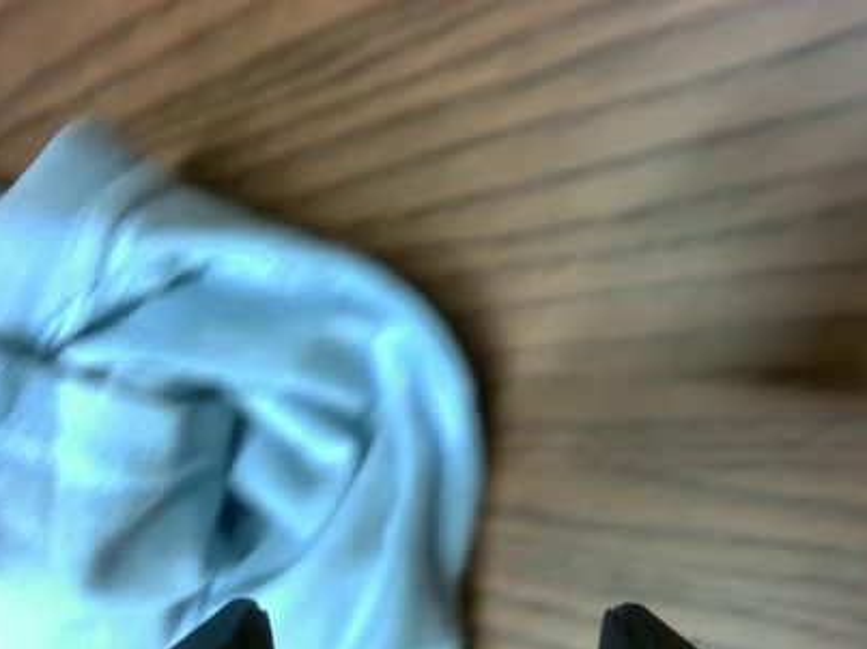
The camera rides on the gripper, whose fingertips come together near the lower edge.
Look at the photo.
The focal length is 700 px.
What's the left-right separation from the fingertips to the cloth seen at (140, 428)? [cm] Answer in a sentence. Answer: The off-center distance of the cloth seen at (140, 428) from the gripper centerline is 5.7cm left.
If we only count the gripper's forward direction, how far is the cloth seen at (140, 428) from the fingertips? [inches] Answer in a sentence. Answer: Looking down the gripper's axis, the fingertips are behind the cloth seen at (140, 428) by 1.9in.
